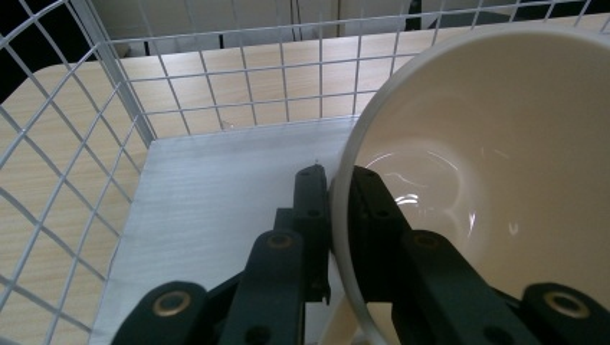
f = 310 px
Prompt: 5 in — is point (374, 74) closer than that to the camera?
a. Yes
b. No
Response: b

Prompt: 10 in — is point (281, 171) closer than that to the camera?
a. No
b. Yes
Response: b

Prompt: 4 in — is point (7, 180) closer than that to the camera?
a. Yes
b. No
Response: b

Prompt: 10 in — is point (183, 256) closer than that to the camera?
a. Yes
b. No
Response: a

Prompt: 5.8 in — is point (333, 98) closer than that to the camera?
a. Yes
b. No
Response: b

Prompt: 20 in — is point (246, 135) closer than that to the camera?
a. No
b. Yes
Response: b

